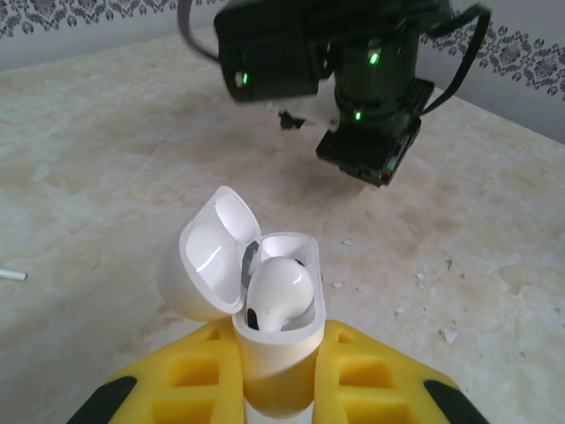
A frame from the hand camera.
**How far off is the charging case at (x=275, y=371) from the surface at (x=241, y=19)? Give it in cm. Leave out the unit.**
21.1

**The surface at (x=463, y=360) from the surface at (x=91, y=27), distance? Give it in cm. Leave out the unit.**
63.6

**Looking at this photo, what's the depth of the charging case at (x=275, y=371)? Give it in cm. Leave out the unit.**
7.4

